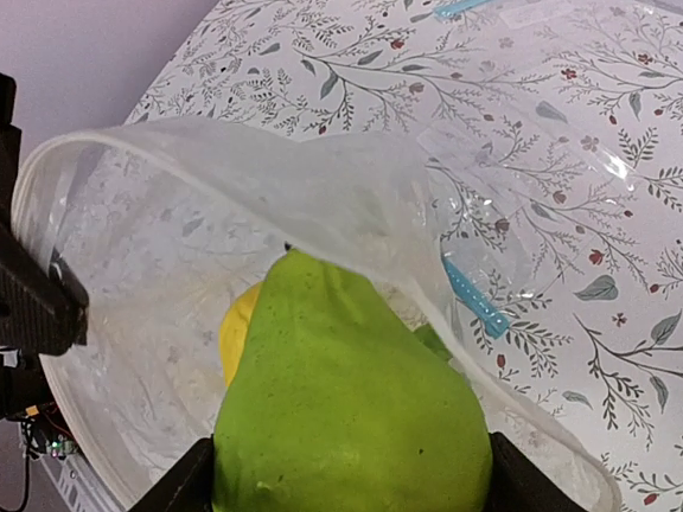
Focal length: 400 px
Operator: please estimate depth for point (362, 64)
In millimetres, please.
Robot: about 403 mm
Operator: From this vantage point, how far off is point (139, 58)? In millimetres, please.
Robot: about 571 mm
Operator: Compute the depth of point (151, 6) in camera coordinates. In millimetres, please.
Robot: about 542 mm
Operator: What is the Euclidean distance between point (235, 439) and point (139, 58)? In millimetres, please.
Robot: about 697 mm
Operator: Say which is nearer to the lens: point (225, 472) or point (629, 364).
Robot: point (225, 472)
